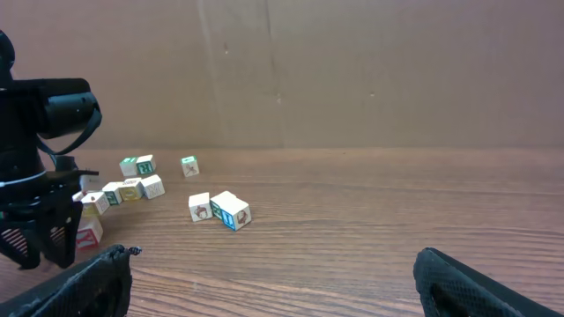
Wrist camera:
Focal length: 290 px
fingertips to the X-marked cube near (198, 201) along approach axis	29.4cm
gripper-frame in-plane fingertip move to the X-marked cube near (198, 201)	12.4cm left; 16.9cm down
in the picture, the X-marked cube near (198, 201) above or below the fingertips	above
